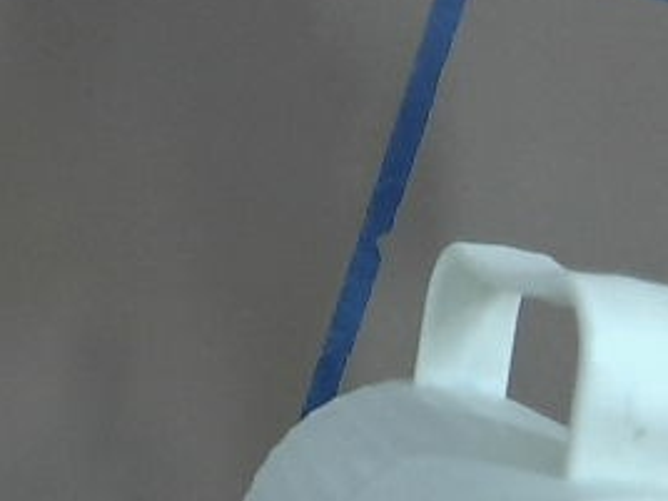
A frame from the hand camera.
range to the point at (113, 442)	39 cm
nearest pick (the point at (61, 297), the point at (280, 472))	The point at (280, 472)
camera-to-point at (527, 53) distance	38 cm
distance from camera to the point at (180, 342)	38 cm
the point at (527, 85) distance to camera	38 cm
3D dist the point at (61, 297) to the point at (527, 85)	17 cm
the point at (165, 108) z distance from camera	37 cm
